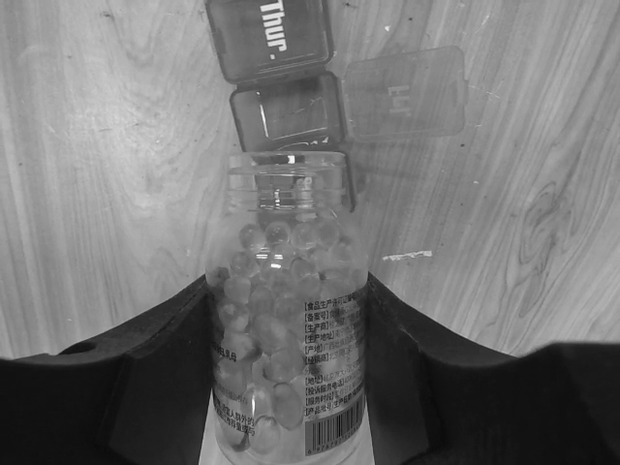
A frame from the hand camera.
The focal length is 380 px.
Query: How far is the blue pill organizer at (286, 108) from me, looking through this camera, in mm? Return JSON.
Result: {"answer_mm": 137}
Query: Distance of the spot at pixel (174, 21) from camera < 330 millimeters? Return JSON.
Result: {"answer": true}
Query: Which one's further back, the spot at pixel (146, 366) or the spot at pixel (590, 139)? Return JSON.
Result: {"answer": "spot at pixel (590, 139)"}
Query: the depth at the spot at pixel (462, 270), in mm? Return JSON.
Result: {"answer_mm": 200}
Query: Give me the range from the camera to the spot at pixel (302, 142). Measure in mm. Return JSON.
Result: {"answer_mm": 146}
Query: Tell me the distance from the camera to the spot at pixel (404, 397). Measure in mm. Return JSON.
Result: {"answer_mm": 76}
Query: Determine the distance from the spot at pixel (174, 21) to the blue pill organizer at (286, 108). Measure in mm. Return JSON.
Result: {"answer_mm": 51}
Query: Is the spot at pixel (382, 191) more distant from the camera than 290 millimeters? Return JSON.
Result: {"answer": false}
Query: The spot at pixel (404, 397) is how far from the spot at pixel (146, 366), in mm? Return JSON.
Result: {"answer_mm": 52}
